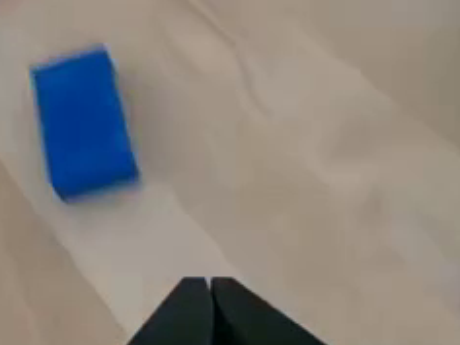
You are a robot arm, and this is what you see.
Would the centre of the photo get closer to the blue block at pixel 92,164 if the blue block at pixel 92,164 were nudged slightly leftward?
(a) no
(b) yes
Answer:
a
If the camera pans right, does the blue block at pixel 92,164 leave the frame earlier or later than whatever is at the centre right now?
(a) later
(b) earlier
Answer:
b
